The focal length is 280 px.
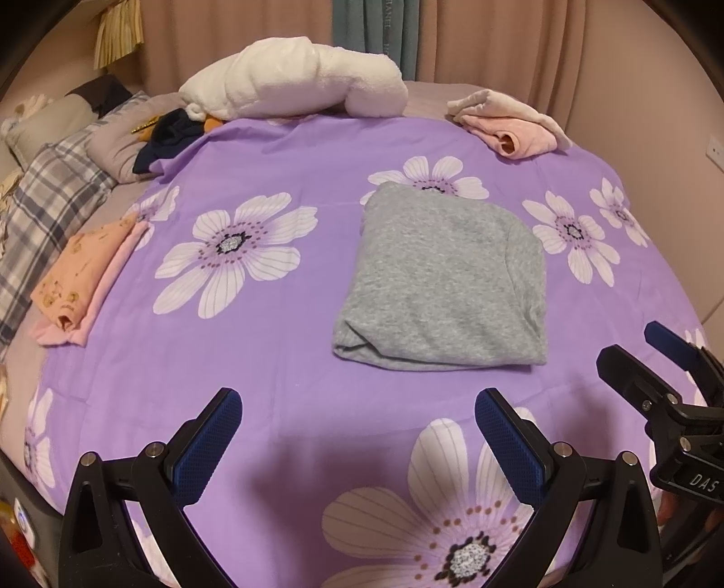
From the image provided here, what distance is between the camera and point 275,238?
36.0 cm

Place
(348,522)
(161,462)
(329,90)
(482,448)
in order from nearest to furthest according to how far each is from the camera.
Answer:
1. (161,462)
2. (348,522)
3. (482,448)
4. (329,90)

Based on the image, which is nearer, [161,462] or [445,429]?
[161,462]

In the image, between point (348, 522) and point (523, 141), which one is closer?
point (348, 522)

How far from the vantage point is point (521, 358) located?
0.721ft

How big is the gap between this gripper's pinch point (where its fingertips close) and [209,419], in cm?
7.2

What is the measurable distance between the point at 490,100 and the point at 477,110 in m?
0.061

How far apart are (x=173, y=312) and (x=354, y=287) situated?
22.7 cm

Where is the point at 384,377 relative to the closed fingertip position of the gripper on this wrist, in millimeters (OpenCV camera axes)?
(21, 26, 112)

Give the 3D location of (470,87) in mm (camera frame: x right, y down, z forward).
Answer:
(485, -985, 867)

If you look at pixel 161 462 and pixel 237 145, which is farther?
pixel 237 145

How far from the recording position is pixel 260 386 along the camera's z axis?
234mm

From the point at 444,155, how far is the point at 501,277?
372 millimetres

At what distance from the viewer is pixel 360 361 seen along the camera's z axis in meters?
0.248

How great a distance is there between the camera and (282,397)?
22.8 cm

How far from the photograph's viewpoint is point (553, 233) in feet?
1.270

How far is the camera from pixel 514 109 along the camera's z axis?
1.422ft

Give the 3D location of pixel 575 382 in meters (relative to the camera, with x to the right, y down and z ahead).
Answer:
(0.231, 0.078, 0.227)

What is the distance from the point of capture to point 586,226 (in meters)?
0.413

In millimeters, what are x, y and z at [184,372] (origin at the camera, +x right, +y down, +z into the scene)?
(-179, 64, 238)

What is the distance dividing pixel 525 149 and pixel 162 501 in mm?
693

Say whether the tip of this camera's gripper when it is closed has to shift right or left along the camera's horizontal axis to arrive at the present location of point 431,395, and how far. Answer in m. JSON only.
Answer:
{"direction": "right", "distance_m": 0.062}

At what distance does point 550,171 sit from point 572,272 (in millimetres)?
336

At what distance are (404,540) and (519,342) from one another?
0.633ft

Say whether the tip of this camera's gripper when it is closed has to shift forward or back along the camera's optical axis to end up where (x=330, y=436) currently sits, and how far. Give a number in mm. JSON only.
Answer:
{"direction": "forward", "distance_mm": 79}

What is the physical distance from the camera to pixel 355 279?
0.246 metres

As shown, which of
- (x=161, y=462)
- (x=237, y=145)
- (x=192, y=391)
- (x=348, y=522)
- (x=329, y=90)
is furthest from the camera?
(x=237, y=145)
